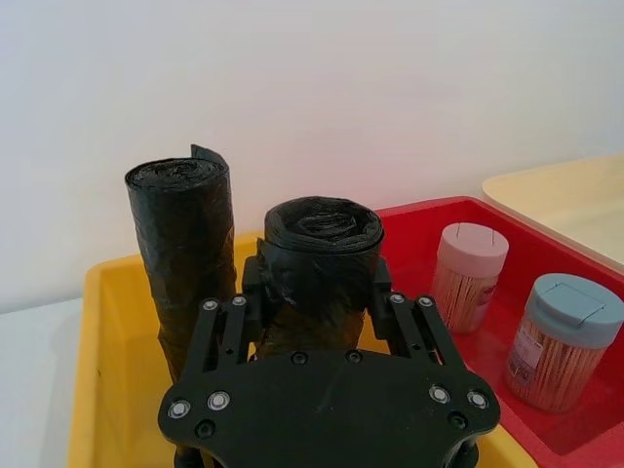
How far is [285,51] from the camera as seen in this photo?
339 mm

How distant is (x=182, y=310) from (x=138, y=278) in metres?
0.11

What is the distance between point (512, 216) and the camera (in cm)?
36.0

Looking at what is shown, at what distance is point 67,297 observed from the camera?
363mm

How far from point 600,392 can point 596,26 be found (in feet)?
1.46

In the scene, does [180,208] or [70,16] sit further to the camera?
[70,16]

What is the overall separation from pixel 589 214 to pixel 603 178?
2.03 inches

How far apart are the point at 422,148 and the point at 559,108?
22.3cm

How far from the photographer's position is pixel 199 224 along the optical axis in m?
0.18

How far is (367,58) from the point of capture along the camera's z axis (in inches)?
14.64

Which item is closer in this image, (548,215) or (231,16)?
(231,16)

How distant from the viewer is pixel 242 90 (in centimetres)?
34.0

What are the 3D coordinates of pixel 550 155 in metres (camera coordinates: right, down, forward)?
(0.341, -0.119, 0.546)

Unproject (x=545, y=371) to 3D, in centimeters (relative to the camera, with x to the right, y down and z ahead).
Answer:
(14.9, 8.6, 24.4)

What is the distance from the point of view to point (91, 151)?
0.32 meters

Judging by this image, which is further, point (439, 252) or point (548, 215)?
point (548, 215)

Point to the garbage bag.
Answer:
(322, 227)

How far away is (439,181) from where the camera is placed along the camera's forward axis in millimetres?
482
